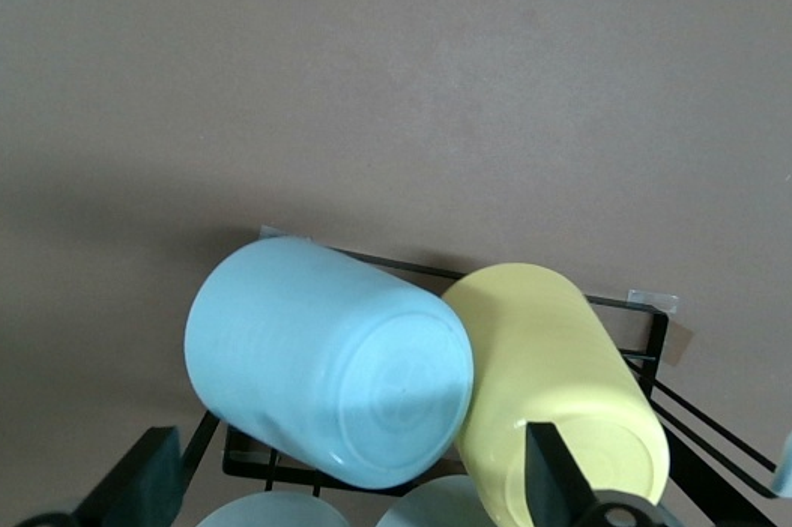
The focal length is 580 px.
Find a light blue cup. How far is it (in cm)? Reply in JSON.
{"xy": [329, 361], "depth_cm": 16.1}
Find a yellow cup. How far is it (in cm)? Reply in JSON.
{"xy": [553, 397], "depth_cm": 16.7}
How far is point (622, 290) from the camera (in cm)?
33.6
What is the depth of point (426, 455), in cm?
17.3
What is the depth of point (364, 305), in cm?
16.8
